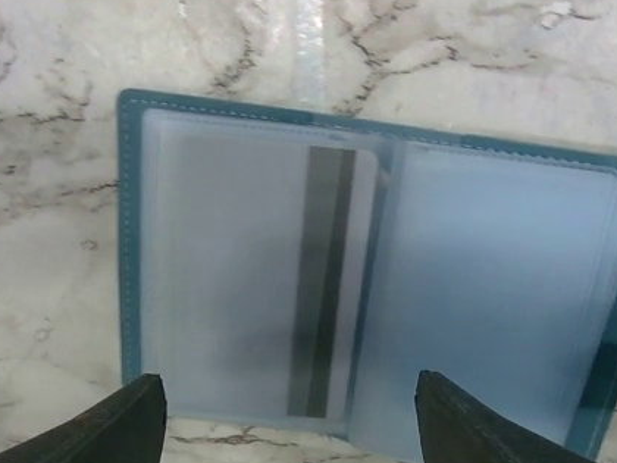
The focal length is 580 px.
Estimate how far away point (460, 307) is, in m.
0.16
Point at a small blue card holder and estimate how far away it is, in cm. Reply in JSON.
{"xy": [313, 257], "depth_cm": 16.6}
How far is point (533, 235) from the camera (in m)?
0.15
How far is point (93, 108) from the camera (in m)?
0.18
